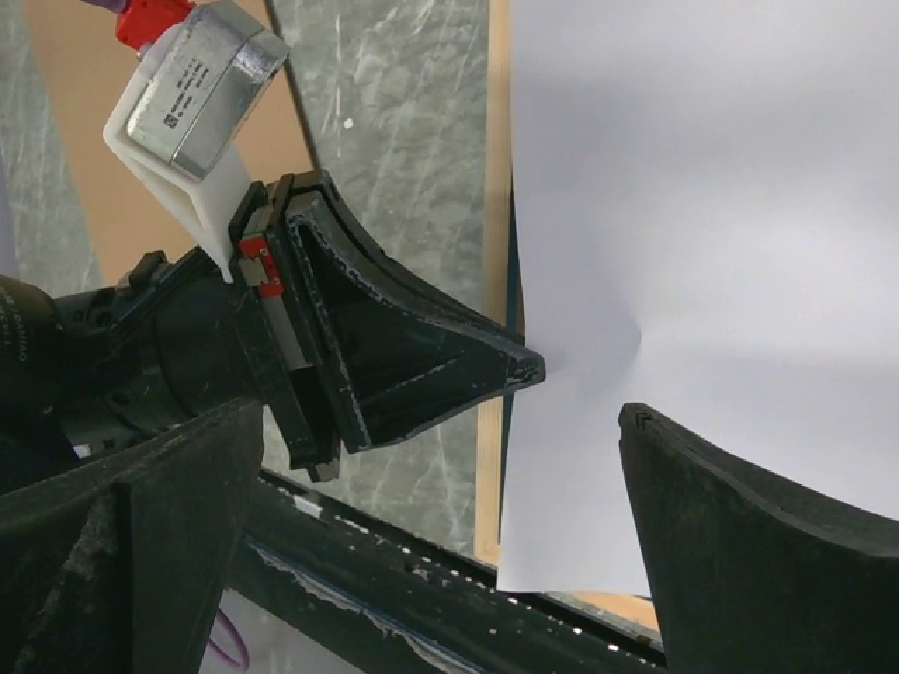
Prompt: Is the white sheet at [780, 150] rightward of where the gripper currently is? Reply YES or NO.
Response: YES.

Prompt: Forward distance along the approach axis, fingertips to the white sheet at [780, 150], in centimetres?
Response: 13.0 cm.

